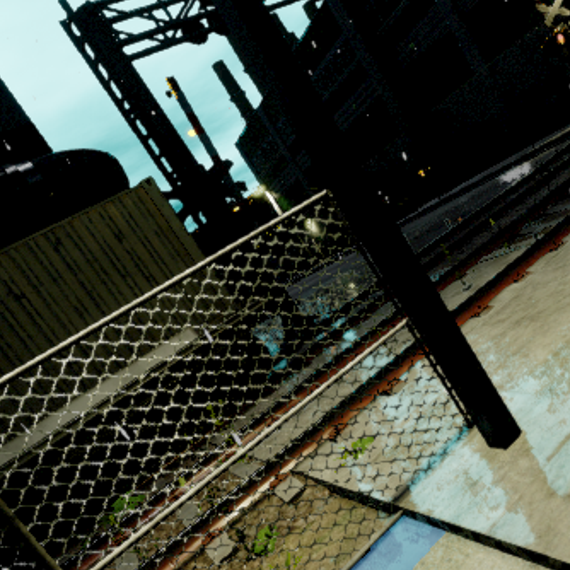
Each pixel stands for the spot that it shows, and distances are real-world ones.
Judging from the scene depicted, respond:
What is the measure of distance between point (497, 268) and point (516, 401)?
4498mm

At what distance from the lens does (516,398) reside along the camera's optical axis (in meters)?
3.76

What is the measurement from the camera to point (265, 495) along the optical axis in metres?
5.31

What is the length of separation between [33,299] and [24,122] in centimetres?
657

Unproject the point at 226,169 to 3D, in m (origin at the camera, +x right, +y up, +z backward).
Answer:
(-1.49, 3.11, -15.94)

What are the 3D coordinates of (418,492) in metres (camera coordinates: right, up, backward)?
(0.89, -1.39, -3.44)

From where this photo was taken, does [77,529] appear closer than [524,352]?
No

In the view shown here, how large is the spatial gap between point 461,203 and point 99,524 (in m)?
21.5

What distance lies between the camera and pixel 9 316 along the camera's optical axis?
8773mm

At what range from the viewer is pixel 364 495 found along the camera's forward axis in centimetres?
393

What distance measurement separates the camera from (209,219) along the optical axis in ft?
44.0

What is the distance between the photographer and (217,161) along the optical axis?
15.9m

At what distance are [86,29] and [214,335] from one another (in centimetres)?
802

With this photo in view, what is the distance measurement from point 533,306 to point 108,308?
258 inches

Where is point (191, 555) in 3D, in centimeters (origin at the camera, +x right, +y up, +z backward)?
(-83, -250, -505)

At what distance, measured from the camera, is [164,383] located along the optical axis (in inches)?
361

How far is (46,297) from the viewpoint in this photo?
353 inches

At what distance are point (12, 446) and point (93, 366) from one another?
4.95 ft

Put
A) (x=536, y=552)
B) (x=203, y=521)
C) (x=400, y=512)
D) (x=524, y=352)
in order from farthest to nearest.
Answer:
(x=203, y=521) → (x=524, y=352) → (x=400, y=512) → (x=536, y=552)

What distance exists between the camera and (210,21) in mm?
15726

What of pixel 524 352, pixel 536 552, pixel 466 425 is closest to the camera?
pixel 536 552

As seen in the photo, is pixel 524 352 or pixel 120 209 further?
pixel 120 209
